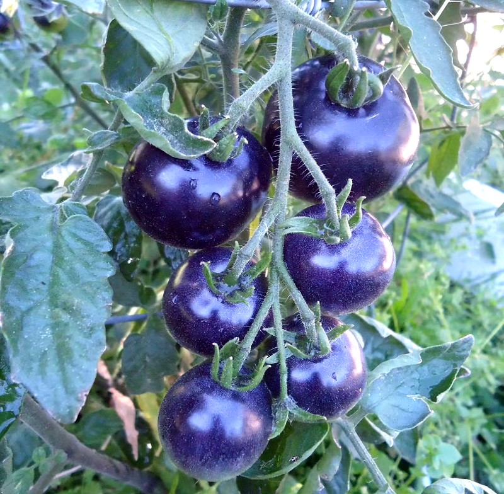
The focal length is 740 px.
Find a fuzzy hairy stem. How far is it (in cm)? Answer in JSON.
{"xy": [232, 54], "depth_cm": 27.4}
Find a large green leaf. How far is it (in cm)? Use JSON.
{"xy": [153, 120], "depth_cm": 22.1}
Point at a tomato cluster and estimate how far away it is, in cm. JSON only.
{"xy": [311, 262], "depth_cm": 23.9}
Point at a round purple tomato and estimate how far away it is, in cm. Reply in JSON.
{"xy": [347, 134], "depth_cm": 24.2}
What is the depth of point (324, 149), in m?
0.245
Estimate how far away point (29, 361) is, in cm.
21.5
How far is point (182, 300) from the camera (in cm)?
24.7
